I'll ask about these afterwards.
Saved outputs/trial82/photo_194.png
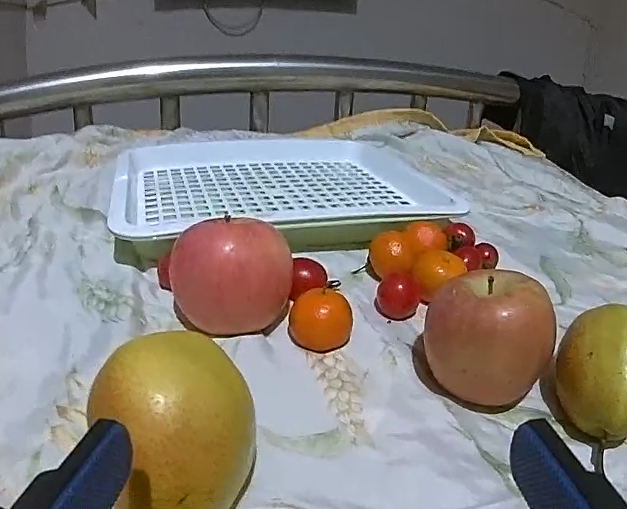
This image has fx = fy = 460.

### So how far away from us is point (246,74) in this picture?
about 64.7 cm

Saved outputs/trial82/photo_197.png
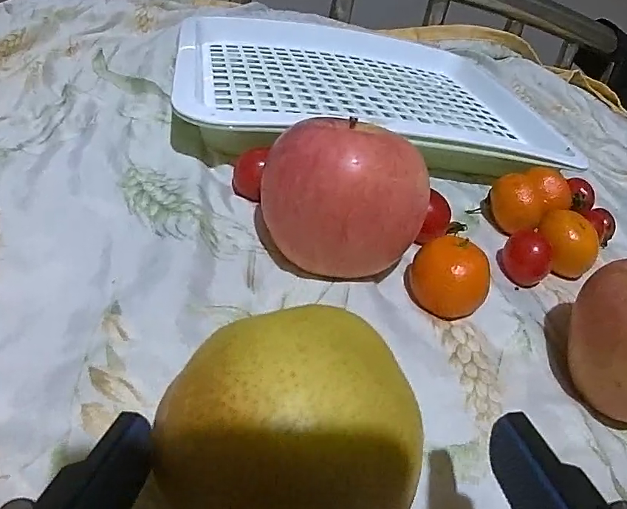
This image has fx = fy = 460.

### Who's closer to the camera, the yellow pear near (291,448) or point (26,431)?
the yellow pear near (291,448)

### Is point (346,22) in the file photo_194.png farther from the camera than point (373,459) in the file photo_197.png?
yep

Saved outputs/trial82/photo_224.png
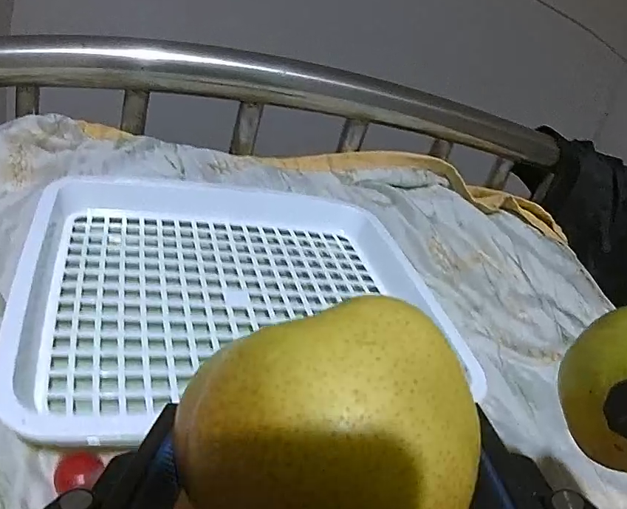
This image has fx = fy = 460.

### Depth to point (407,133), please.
about 63.9 cm

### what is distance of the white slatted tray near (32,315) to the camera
about 24.2 cm

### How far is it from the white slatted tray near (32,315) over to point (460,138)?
about 58.4 cm

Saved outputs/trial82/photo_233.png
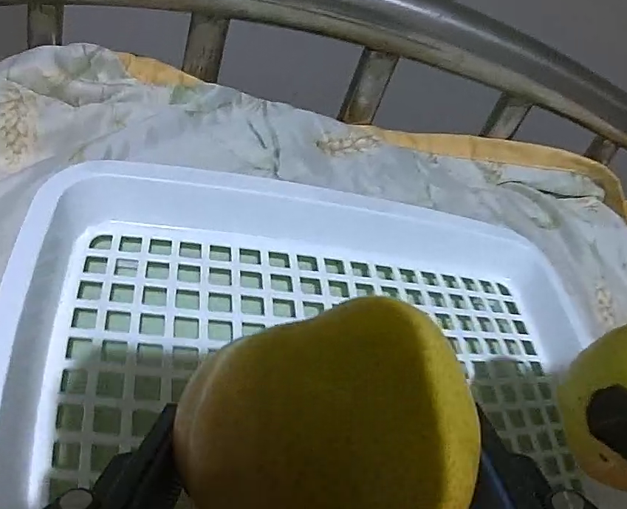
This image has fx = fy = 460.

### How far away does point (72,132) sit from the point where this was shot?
about 25.4 cm

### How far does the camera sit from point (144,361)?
about 18.2 cm

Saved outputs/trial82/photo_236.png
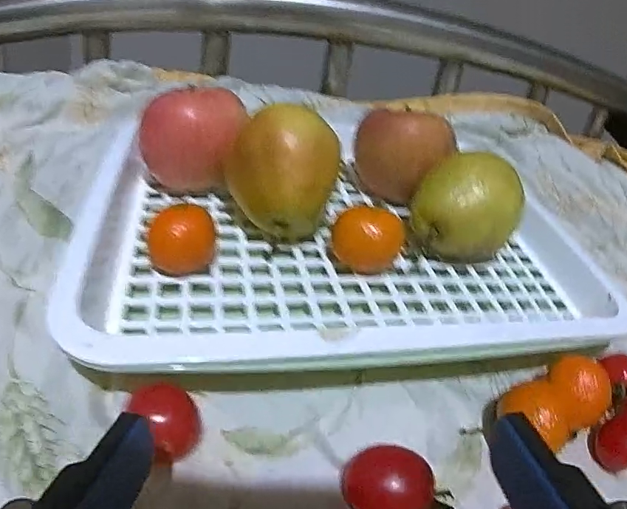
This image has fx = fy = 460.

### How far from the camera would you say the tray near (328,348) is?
about 16.9 cm

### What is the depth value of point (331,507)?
about 14.7 cm

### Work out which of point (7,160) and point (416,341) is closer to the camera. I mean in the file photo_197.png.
point (416,341)

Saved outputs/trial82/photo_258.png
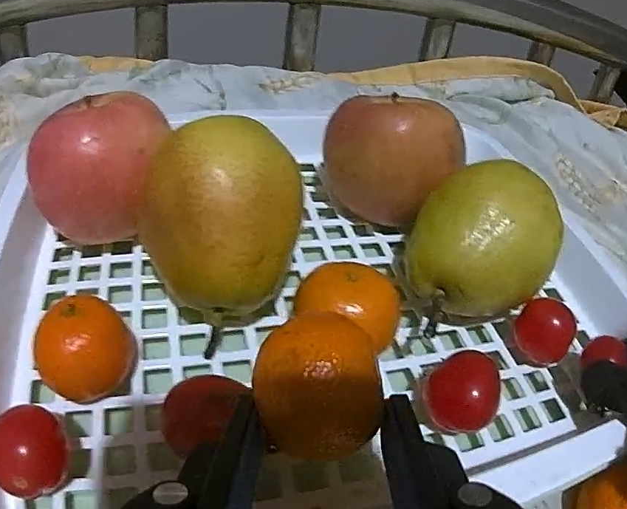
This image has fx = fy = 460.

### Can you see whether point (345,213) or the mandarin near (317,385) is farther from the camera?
point (345,213)

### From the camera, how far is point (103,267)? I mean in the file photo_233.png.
about 20.5 cm

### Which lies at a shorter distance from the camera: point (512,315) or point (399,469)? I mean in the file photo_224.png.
point (399,469)

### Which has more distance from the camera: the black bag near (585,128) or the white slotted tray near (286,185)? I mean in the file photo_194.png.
the black bag

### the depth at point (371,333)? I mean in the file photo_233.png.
about 8.1 cm

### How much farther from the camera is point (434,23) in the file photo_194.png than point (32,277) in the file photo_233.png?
159.4 cm

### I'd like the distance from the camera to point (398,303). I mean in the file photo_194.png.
about 28.8 cm

